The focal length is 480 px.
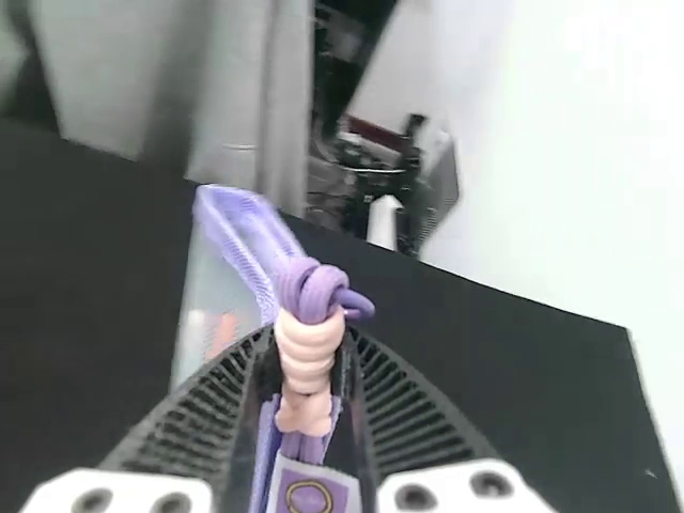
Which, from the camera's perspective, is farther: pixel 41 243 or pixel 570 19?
pixel 570 19

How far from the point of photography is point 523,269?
897 millimetres

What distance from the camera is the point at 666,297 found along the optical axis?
0.591 metres

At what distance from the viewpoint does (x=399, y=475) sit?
84 mm

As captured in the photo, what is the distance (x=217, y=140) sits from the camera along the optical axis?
2.376 ft

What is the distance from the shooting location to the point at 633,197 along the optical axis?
27.11 inches

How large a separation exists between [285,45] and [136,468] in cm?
65.5

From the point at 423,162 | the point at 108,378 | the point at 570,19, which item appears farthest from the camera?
the point at 423,162

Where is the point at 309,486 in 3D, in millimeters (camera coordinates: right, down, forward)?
(-8, 67, 138)

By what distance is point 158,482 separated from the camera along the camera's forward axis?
0.253 feet

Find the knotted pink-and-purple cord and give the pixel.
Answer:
(310, 322)

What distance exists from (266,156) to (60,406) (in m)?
0.495

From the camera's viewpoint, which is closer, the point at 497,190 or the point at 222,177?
the point at 222,177

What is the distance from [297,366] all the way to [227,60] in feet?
2.007

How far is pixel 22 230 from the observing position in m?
0.422

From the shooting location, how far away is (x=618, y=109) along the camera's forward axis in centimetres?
76.9

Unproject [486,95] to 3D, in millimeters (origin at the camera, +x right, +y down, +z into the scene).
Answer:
(391, -406, 1261)

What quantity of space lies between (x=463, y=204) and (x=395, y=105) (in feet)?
2.378
